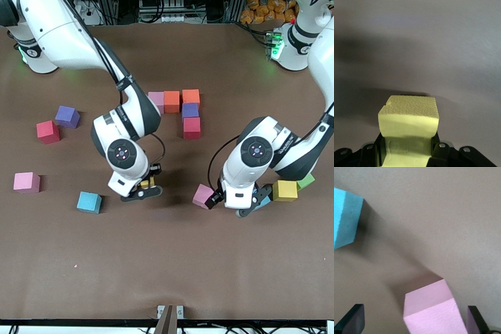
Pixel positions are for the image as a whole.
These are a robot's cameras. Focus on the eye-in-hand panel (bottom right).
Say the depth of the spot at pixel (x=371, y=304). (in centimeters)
25.3
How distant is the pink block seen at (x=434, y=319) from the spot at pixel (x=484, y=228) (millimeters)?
135
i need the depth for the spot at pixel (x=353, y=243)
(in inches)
9.3
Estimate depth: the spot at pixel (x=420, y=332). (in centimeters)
19.3
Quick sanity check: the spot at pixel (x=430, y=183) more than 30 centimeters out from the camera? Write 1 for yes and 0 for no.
0
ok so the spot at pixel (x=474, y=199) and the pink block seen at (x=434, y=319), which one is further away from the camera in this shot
spot at pixel (x=474, y=199)
